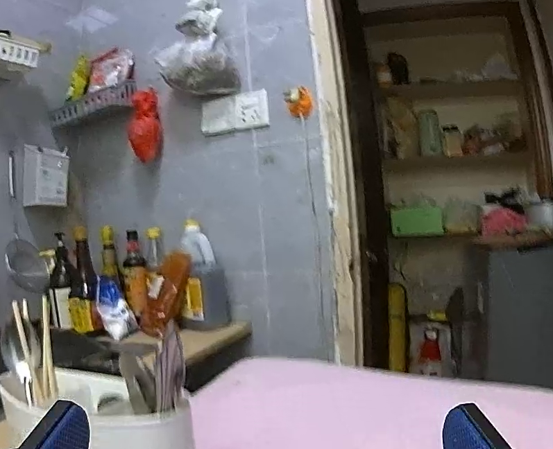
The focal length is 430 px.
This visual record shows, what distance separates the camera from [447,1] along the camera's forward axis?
1887 mm

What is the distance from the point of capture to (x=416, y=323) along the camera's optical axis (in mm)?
1960

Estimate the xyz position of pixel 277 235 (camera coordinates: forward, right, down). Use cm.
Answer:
(97.8, 0.2, 2.4)

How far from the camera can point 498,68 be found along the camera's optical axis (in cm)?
188.8

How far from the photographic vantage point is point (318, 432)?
41.5 centimetres

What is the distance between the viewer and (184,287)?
37.15 inches

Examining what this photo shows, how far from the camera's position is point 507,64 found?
1.875 m

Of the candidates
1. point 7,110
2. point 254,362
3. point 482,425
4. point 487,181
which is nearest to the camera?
point 482,425

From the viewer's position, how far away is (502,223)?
5.620 feet

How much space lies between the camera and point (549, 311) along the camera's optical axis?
3.464 ft

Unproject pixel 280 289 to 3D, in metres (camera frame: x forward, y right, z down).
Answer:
(0.979, 0.010, 0.149)

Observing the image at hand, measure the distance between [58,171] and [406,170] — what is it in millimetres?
1683

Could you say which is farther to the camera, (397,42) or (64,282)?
(397,42)

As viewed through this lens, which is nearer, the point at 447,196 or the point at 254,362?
the point at 254,362

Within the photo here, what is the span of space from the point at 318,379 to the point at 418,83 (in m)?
1.876

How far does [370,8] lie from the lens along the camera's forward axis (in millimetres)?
2024

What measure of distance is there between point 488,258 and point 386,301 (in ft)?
2.180

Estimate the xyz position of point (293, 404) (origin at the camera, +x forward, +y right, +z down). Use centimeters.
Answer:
(48.7, 2.2, 21.8)

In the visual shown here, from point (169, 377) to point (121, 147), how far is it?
1.034 metres

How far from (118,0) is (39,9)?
25.0 centimetres

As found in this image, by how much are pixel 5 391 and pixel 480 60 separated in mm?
2367

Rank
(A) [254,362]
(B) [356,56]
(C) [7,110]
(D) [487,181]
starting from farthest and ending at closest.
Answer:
(D) [487,181], (B) [356,56], (C) [7,110], (A) [254,362]

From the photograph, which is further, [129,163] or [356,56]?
[356,56]
